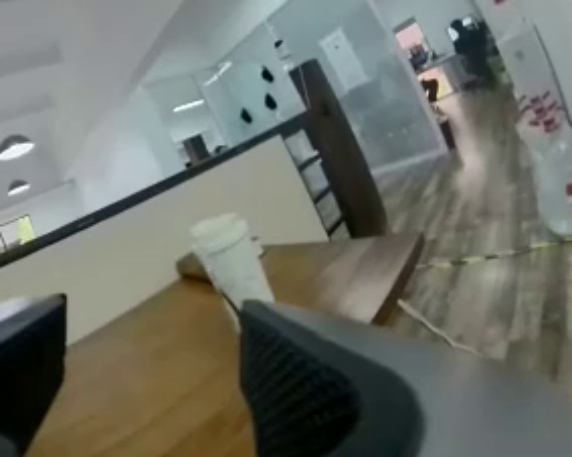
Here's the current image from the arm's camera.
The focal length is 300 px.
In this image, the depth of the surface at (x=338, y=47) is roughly 10.7 ft.
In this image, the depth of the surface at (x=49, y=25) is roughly 7.6 ft.
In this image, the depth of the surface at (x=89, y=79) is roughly 9.7 ft.
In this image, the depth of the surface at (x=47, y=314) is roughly 0.3 ft.
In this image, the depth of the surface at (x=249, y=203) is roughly 3.6 ft.
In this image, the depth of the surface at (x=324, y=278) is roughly 2.0 ft.
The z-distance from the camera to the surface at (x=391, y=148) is 11.9 ft.
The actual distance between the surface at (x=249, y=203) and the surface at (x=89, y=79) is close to 11.1 ft.
